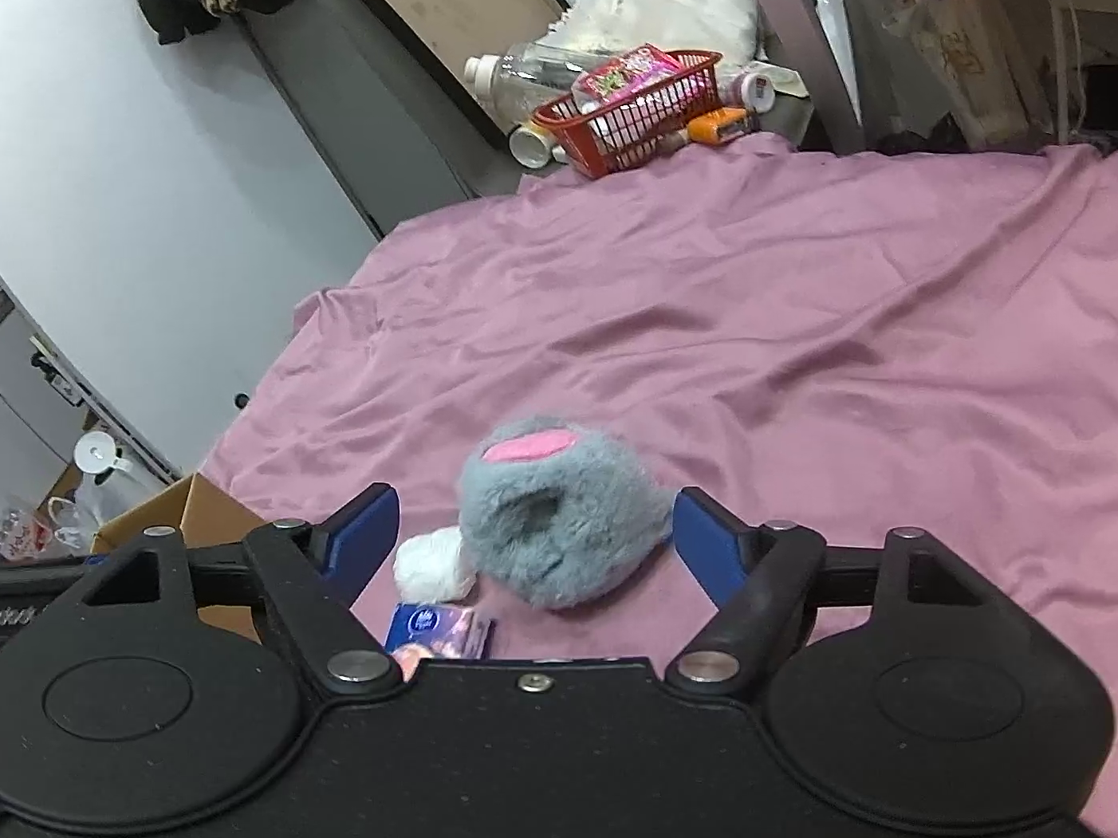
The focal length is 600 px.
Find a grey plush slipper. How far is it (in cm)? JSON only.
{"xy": [567, 512], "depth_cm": 24.4}
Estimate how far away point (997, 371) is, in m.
0.239
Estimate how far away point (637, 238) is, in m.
0.485
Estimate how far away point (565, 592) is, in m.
0.245
